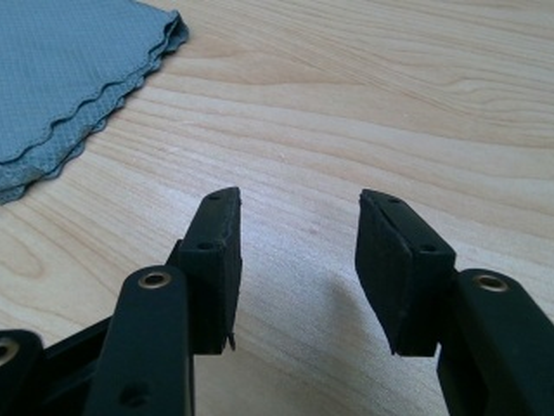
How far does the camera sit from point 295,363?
0.106 m

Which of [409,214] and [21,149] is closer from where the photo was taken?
[409,214]

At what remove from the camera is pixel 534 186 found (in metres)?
0.139

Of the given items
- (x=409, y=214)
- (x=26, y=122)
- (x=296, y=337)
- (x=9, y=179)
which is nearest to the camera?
(x=409, y=214)

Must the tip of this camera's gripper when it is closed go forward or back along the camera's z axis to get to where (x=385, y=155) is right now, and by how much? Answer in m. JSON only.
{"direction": "forward", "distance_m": 0.034}

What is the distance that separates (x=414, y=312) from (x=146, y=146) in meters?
0.118

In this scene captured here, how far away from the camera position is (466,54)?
0.591 ft

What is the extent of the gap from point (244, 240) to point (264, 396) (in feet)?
0.158

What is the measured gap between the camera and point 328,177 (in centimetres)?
14.1

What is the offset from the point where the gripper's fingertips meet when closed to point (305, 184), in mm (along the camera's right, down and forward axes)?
(4, -15, 27)

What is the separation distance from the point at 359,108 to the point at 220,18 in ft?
0.308

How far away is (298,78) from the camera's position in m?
0.171

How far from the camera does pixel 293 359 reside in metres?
0.107

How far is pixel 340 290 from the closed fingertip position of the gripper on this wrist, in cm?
2.4

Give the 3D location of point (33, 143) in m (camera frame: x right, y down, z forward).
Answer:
(-0.096, -0.026, 0.146)

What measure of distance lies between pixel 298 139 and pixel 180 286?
9.7 centimetres

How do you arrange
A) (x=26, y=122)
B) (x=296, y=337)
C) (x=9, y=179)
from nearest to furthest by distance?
(x=296, y=337) < (x=9, y=179) < (x=26, y=122)

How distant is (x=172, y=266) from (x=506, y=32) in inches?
8.08

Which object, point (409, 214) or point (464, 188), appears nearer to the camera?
point (409, 214)

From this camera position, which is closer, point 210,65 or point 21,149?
point 21,149

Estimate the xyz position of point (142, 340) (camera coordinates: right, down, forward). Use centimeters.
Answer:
(-2.0, 2.0, 5.6)

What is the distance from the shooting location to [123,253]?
0.124 m

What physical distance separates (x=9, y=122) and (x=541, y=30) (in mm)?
252

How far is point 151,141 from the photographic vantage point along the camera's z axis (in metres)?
0.151

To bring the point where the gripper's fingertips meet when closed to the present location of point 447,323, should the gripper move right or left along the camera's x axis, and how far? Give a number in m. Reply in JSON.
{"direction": "right", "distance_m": 0.025}

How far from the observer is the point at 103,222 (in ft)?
0.429

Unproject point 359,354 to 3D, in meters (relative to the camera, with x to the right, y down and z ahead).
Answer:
(0.023, 0.042, 0.108)
